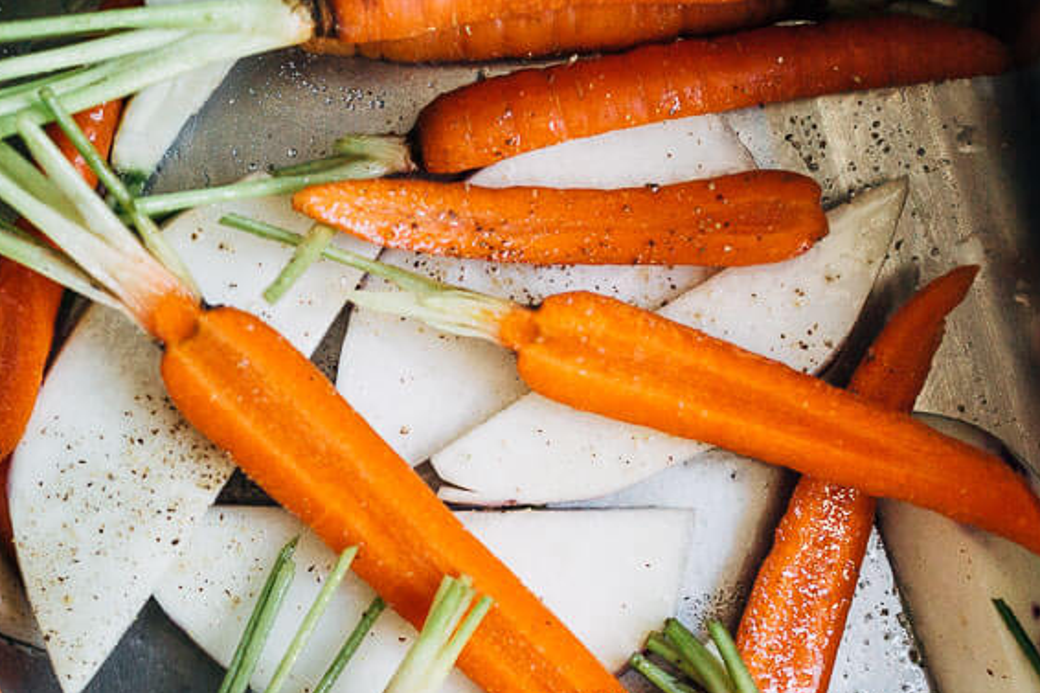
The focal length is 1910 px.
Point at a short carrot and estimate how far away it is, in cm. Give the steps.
Position in the image: (693, 85)
Endpoints: (412, 131), (1006, 46)
Apparent span = √((1006 − 412)² + (131 − 46)²) = 600 px
Actual span ≈ 10.7 cm
Distance = focal length × actual span ÷ apparent span = 1910 × 10.7 ÷ 600 = 34.1 cm
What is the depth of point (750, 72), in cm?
34.4
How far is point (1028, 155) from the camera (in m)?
0.347
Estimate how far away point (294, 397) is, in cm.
32.8
